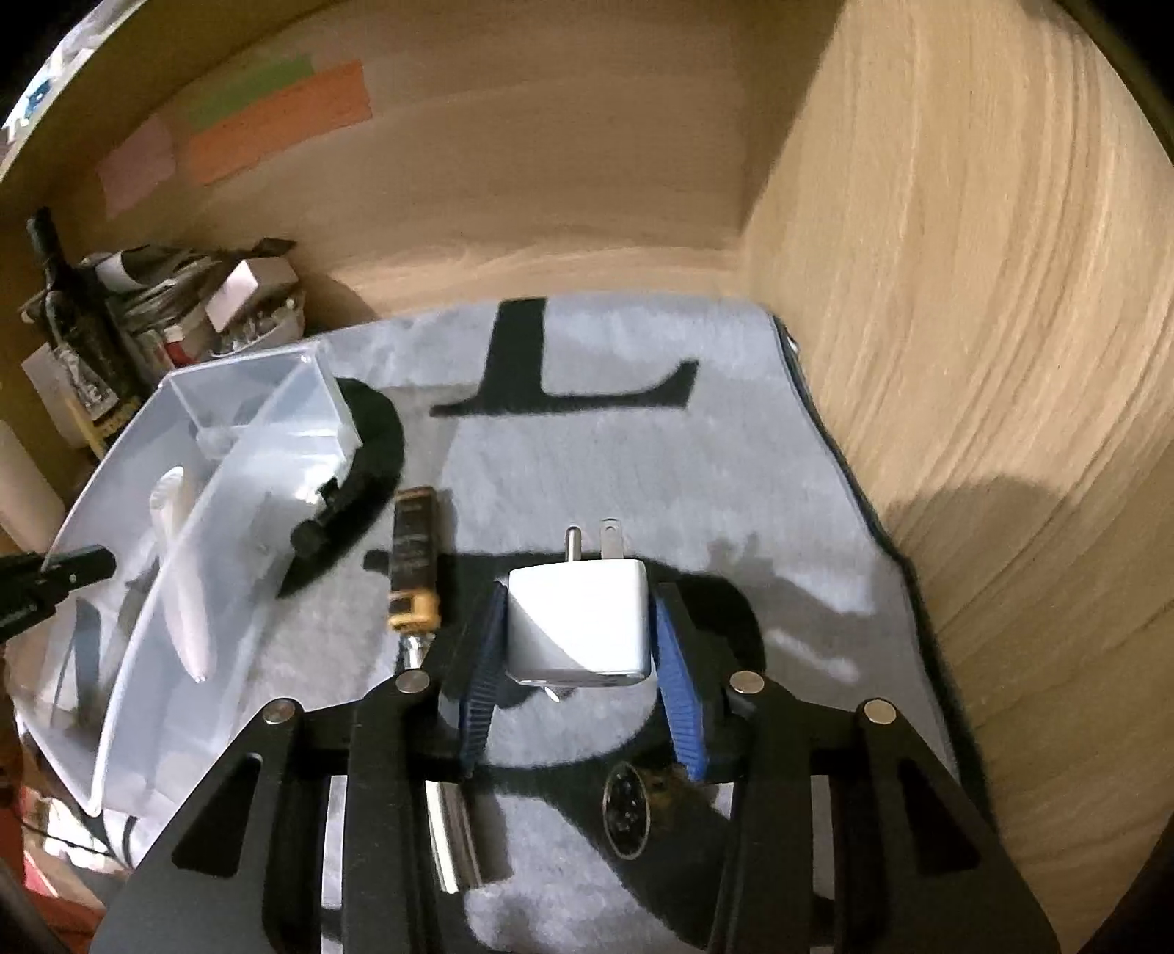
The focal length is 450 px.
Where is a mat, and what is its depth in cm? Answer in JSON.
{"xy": [661, 470], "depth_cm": 23.9}
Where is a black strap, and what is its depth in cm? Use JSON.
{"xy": [311, 536], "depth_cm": 20.4}
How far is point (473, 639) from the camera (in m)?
0.091
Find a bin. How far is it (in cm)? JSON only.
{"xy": [243, 382], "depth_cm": 23.0}
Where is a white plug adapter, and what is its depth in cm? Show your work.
Location: (580, 624)
Endpoints: (507, 607), (647, 601)
Size in the image = √((647 − 507)² + (607 − 601)²) = 140 px
True size ≈ 3.5 cm
Distance = focal length × true size ÷ size in the image = 450 × 3.5 ÷ 140 = 11.2 cm
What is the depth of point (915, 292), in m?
0.143
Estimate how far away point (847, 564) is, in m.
0.182
